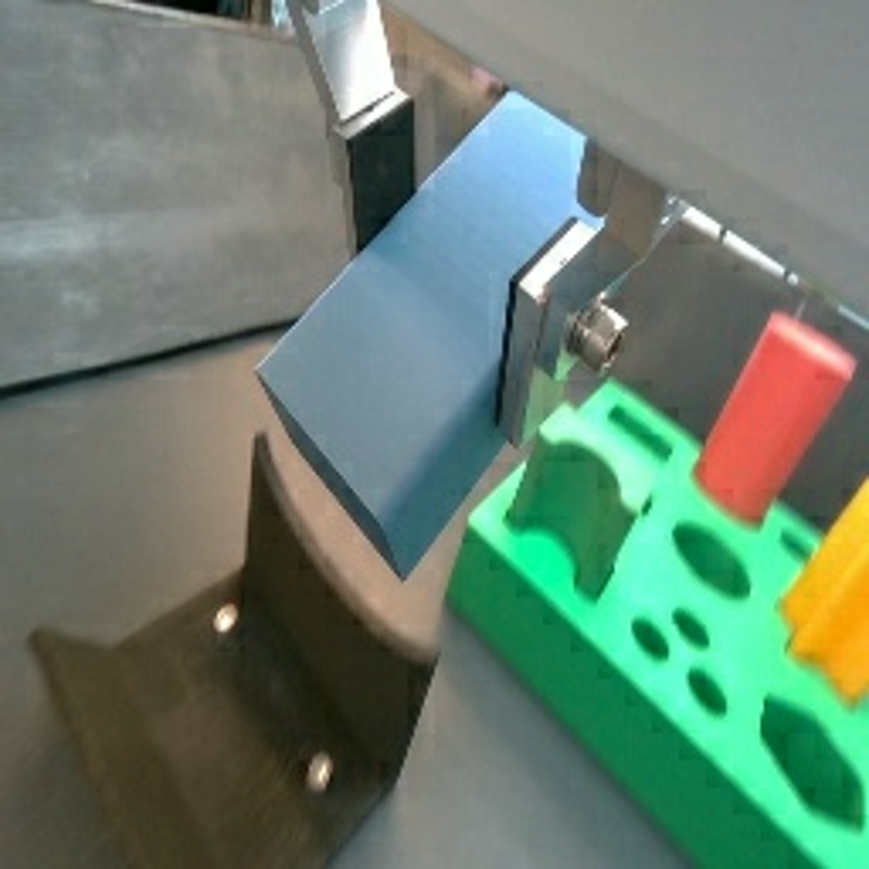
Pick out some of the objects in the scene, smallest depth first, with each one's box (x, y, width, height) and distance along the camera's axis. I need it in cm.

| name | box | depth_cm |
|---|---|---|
| dark brown plastic bracket | [34, 434, 400, 435] | 24.2 |
| yellow plastic piece | [781, 479, 88, 224] | 28.9 |
| green plastic holder | [448, 380, 421, 489] | 29.0 |
| red cylinder | [696, 312, 159, 211] | 33.4 |

